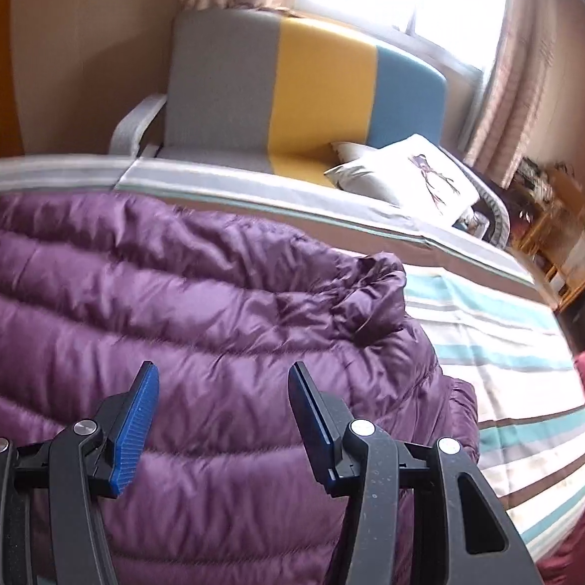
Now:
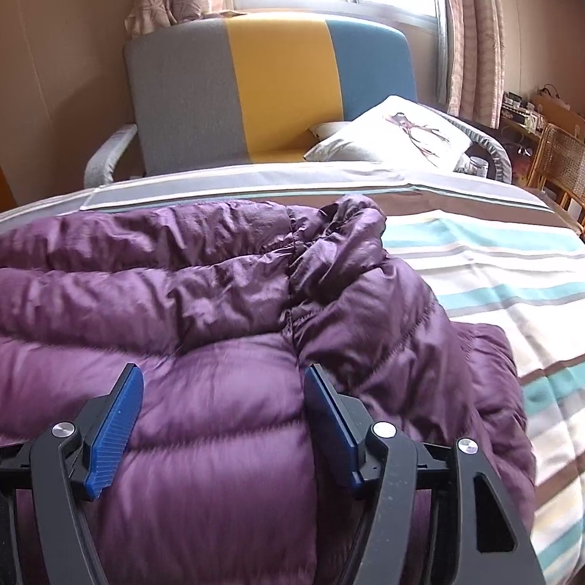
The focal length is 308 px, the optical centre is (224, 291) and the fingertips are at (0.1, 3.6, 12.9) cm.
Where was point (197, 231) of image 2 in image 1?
[263, 259]
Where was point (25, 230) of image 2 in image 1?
[83, 205]
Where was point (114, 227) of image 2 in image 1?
[186, 231]
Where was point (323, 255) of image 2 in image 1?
[361, 306]
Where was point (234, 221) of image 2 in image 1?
[294, 258]
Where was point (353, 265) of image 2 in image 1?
[385, 322]
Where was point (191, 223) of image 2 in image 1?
[259, 250]
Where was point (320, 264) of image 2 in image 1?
[358, 313]
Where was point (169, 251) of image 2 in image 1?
[239, 272]
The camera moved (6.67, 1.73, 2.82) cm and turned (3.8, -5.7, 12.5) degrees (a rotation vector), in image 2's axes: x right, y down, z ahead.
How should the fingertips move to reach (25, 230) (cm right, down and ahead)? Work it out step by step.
Match in image 1: (83, 205)
Lens distortion: too large to triangulate
Depth ≈ 20.3 cm
Right of the camera ≈ -15.8 cm
Down from the camera ≈ -4.8 cm
From the fingertips = (right, down, depth) - fingertips = (-15.8, -4.8, 20.3) - (0.1, 3.6, 12.9) = (-15.9, -8.4, 7.4) cm
Between the fingers? no
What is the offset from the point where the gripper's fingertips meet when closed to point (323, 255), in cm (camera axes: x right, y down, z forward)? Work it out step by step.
Match in image 1: (361, 306)
Lens distortion: too large to triangulate
Depth ≈ 15.6 cm
Right of the camera ≈ 5.3 cm
Down from the camera ≈ -1.9 cm
From the fingertips = (right, down, depth) - fingertips = (5.3, -1.9, 15.6) - (0.1, 3.6, 12.9) = (5.2, -5.5, 2.7) cm
Between the fingers? no
